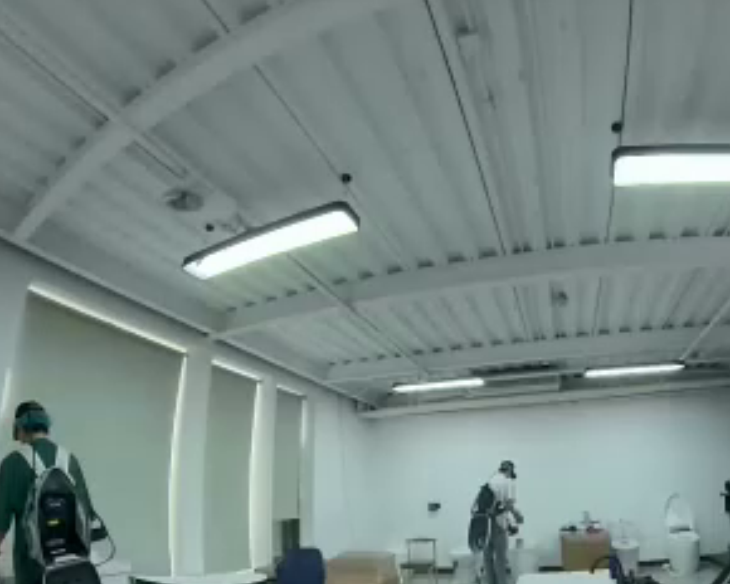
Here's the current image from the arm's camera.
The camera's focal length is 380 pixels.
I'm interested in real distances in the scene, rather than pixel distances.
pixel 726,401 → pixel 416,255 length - 4.72 m
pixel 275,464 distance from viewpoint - 4.47 m
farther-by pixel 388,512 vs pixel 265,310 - 1.32 m
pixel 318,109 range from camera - 1.91 m
